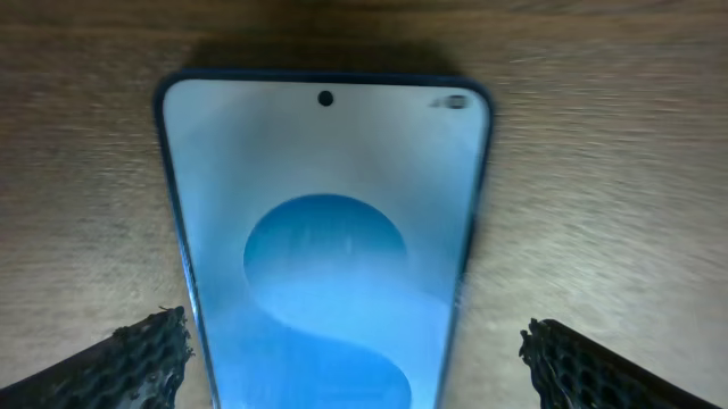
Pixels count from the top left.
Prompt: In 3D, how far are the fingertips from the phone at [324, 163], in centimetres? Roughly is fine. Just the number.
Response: 5

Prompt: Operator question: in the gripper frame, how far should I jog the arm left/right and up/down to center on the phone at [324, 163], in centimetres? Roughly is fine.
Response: left 1 and up 4

